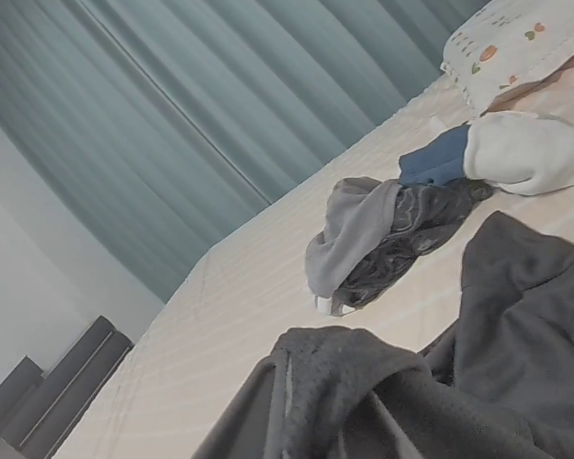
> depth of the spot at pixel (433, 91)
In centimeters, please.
110 centimetres
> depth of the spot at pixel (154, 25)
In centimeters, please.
170 centimetres
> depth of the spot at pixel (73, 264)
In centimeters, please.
273 centimetres
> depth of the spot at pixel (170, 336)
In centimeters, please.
126 centimetres
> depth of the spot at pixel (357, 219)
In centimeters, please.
55 centimetres
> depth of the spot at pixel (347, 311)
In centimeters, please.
60 centimetres
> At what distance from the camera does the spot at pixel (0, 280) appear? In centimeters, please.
252 centimetres
